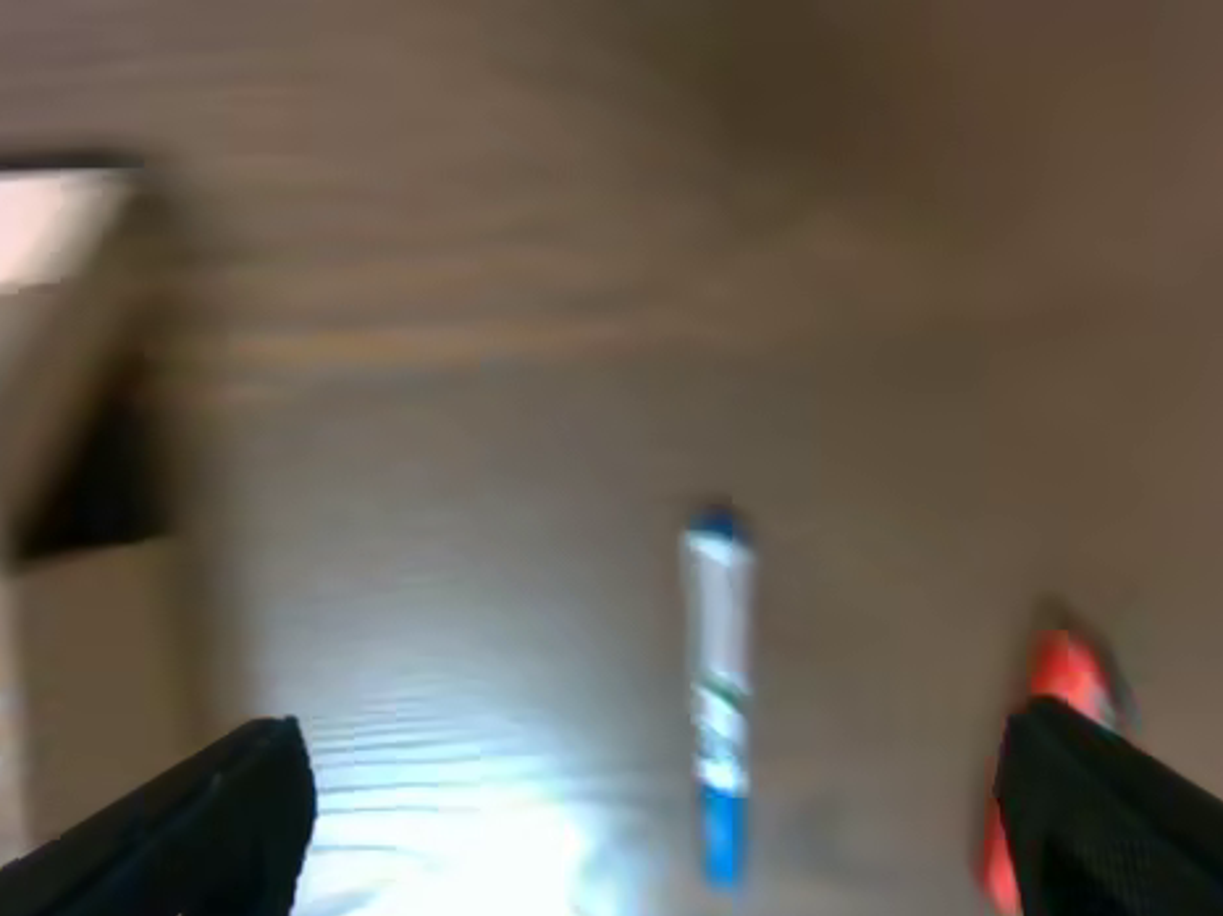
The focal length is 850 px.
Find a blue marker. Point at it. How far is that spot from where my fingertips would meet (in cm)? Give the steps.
Where the fingertips would meet: pixel (638, 781), depth ≈ 9.5 cm
Blue marker: pixel (715, 539), depth ≈ 32.5 cm
Ahead = object depth - fingertip depth = 32.5 - 9.5 = 23.0 cm
Right of the fingertips ≈ 2.9 cm
Down from the fingertips ≈ -0.8 cm
Straight-line distance = sqrt(ahead^2 + right^2 + down^2) = sqrt(23.0^2 + 2.9^2 + (-0.8)^2) = 23.2 cm
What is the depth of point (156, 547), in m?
0.306
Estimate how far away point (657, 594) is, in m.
0.326
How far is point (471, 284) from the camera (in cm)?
31.7
